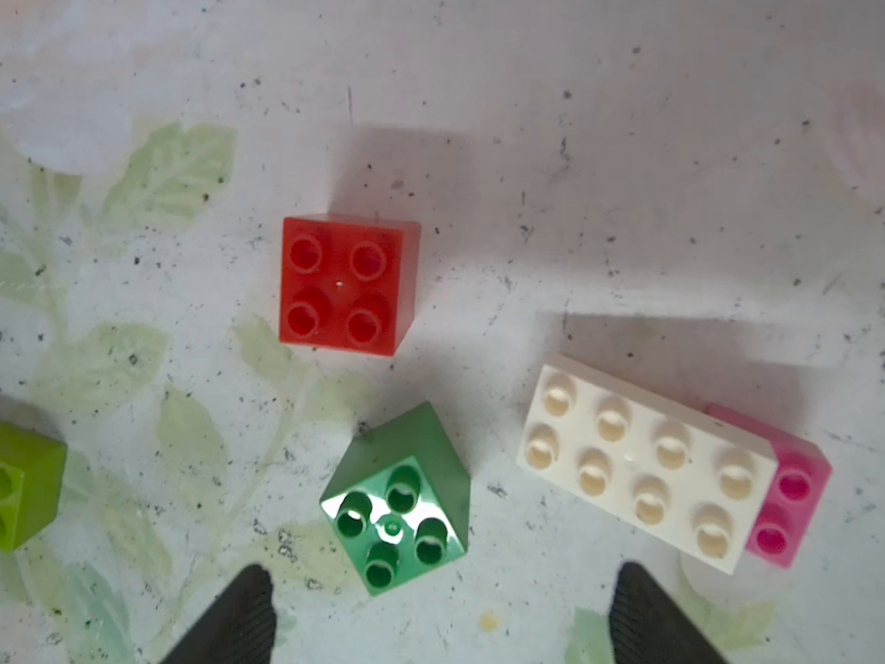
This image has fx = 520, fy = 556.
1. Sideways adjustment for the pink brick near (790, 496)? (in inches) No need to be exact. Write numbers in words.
right: four inches
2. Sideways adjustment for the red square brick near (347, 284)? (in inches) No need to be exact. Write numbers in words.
left: one inch
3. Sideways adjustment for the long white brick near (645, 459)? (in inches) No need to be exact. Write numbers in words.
right: two inches
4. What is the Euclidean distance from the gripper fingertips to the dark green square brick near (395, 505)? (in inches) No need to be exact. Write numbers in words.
two inches
